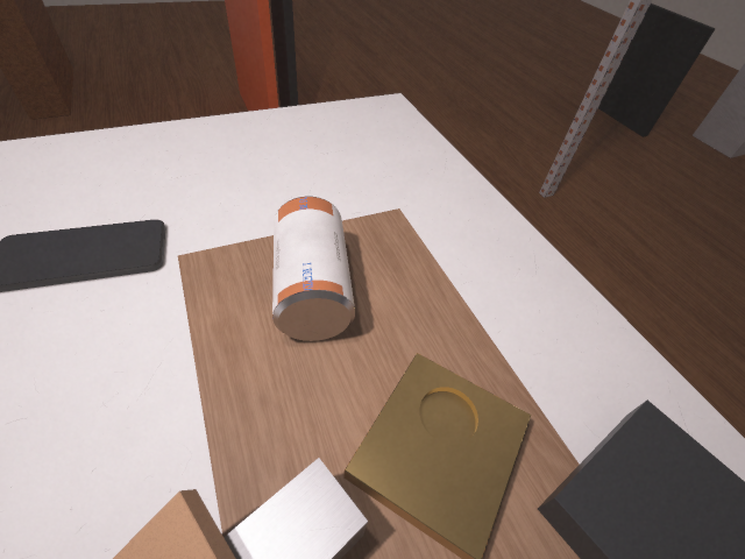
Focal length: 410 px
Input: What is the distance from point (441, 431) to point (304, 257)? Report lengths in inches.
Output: 6.6
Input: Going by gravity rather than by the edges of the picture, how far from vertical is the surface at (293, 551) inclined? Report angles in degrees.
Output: 90
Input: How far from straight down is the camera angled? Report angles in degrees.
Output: 42
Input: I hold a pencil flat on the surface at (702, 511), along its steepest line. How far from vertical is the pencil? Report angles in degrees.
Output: 90
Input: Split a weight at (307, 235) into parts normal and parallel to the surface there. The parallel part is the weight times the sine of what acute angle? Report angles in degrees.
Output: 3
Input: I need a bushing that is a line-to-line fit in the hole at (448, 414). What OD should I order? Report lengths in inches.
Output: 1.7
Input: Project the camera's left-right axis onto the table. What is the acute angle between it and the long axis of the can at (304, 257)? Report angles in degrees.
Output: 82
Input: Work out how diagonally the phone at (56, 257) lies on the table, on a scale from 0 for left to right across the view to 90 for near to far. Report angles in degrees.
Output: 16
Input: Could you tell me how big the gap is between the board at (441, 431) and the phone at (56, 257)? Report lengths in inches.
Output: 10.0
